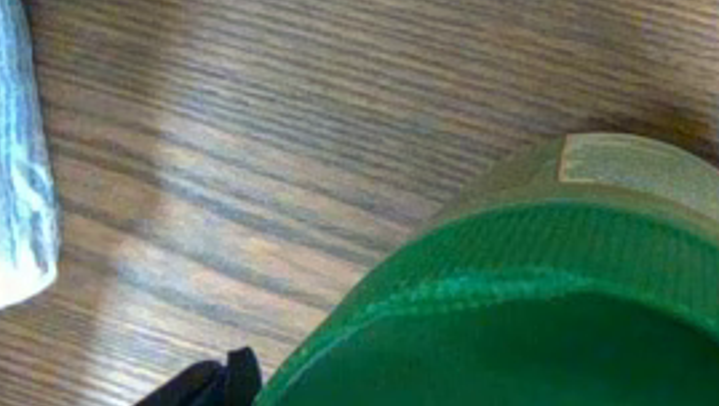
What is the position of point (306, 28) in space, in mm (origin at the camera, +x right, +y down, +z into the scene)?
(-10, -33, 167)

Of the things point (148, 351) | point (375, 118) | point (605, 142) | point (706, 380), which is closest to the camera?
point (706, 380)

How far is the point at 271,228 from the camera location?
7.03 inches

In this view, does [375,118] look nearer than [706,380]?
No

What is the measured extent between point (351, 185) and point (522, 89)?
0.038 metres

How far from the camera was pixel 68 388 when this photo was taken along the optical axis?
202 millimetres

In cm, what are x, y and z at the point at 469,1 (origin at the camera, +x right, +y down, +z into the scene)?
(2.0, -3.7, 15.6)

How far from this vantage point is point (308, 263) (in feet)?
0.583

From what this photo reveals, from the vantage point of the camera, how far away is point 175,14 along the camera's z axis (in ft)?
0.577

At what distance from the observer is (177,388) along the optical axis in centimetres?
9.0

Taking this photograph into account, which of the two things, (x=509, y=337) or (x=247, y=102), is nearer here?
(x=509, y=337)

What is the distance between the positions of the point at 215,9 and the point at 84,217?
2.03 inches

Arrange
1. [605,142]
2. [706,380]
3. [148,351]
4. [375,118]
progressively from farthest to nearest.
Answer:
[148,351] > [375,118] > [605,142] > [706,380]

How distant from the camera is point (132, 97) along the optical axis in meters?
0.183

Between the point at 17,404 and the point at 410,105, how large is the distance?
109mm

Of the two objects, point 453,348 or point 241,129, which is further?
point 241,129

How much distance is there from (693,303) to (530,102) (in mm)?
90

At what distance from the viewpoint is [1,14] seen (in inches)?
6.87

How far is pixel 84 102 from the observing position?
186 millimetres

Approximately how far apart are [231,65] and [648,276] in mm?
117

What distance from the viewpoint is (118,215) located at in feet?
0.620

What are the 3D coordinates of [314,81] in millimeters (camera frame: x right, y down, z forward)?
(-8, -23, 169)
